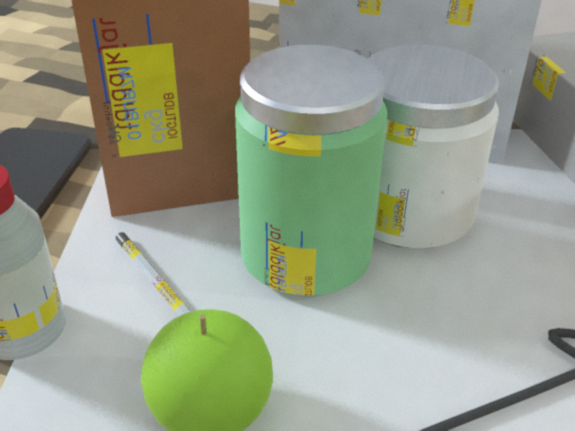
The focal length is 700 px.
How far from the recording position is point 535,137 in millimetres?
530

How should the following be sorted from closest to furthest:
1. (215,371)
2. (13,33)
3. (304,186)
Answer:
(215,371) < (304,186) < (13,33)

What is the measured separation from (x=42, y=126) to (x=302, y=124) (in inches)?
11.65

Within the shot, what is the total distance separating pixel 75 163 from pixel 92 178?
0.02 meters

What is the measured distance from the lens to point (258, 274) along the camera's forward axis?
0.40 m

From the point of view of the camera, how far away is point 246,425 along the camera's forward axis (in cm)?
30.9

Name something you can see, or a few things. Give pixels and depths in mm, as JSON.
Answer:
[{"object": "jar", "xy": [433, 143], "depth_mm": 380}, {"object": "pencil", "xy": [152, 274], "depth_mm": 405}]

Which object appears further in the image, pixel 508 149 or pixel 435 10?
pixel 508 149

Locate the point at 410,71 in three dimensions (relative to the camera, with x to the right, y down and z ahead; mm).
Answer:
(70, -83, 401)

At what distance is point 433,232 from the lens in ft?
1.38

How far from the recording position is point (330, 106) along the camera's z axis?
32.6 cm

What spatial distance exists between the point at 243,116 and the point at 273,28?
0.37 m

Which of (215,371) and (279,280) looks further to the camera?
(279,280)

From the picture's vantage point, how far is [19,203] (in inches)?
13.19

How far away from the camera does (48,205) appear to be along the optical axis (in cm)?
46.1

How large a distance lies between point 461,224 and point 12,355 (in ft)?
0.87

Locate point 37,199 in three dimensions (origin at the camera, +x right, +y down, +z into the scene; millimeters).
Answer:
(-164, -10, 459)

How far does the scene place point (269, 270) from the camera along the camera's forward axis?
1.281 feet
